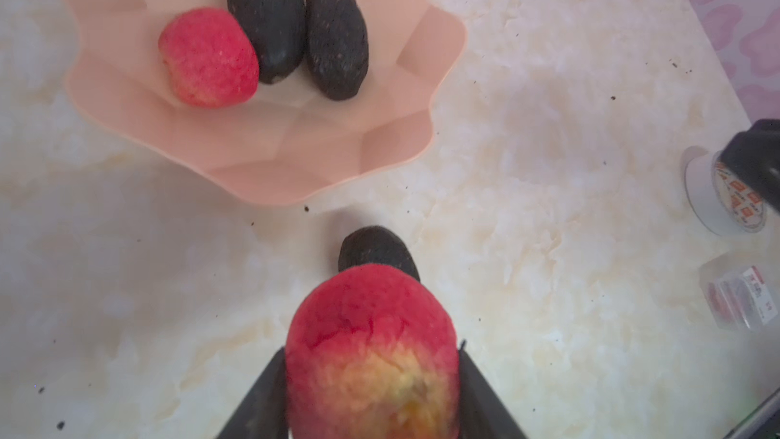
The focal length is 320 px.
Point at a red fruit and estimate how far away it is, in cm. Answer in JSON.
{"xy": [209, 58], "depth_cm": 18.2}
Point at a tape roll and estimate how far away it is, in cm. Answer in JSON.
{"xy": [724, 190], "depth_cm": 35.9}
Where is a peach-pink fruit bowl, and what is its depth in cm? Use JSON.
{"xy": [269, 165], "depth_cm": 20.3}
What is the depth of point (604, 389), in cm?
27.4
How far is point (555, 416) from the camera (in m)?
0.26
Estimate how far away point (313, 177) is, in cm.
19.6
